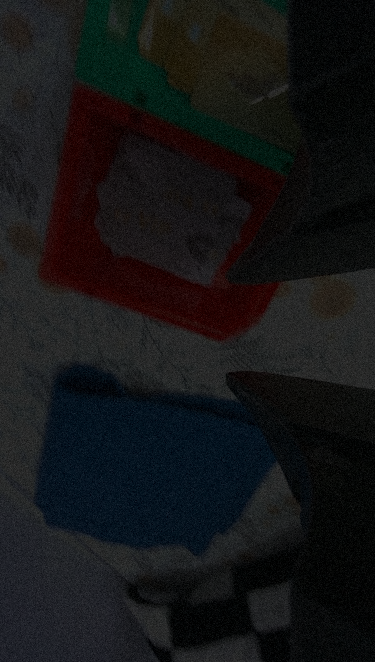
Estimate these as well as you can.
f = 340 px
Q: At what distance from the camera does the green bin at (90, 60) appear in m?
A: That's 0.170 metres.
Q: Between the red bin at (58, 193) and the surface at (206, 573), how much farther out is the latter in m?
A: 0.414 metres.
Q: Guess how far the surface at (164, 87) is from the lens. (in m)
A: Its depth is about 0.232 metres.
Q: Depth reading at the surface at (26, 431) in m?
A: About 0.420 metres from the camera.
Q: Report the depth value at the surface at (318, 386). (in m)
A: 0.117 metres, roughly.
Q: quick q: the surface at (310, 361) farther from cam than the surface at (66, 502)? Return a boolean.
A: false
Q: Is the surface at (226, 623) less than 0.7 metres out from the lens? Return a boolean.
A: true
